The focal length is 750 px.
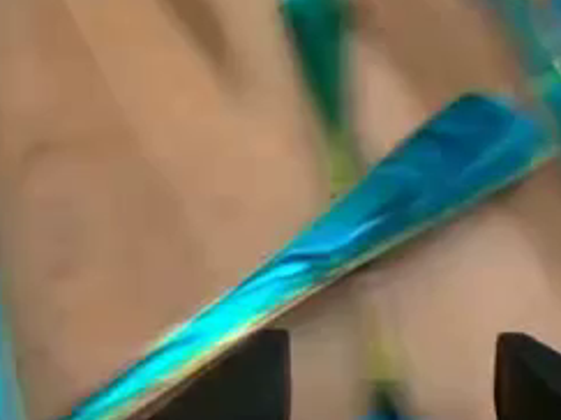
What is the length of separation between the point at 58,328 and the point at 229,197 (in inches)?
1.42

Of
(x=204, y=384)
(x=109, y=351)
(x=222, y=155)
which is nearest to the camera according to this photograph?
(x=204, y=384)

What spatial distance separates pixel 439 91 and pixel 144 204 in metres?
0.06

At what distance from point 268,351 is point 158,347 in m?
0.03

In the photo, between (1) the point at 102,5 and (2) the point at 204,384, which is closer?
(2) the point at 204,384

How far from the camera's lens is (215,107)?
143 millimetres

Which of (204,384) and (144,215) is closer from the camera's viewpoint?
(204,384)

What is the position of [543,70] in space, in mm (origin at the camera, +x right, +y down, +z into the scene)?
(55, -29, 153)

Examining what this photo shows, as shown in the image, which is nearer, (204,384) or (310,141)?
(204,384)

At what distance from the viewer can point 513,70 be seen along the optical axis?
15.4 cm

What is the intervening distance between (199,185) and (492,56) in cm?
6.8

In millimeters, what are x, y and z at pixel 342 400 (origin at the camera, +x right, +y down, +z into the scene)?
(10, 30, 116)

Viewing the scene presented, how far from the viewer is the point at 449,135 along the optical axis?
0.14 m

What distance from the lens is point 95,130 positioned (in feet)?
0.45

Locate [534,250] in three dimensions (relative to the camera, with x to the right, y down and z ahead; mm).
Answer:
(46, 7, 133)

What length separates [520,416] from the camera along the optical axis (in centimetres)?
9.1

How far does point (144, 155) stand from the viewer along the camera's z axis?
5.37 inches

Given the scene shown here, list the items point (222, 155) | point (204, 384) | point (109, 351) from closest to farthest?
point (204, 384) → point (109, 351) → point (222, 155)

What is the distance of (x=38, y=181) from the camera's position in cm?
13.2

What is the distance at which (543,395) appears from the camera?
0.08m

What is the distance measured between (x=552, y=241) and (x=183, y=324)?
0.222 feet

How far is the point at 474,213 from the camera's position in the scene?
136 mm

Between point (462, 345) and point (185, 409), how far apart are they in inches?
2.34
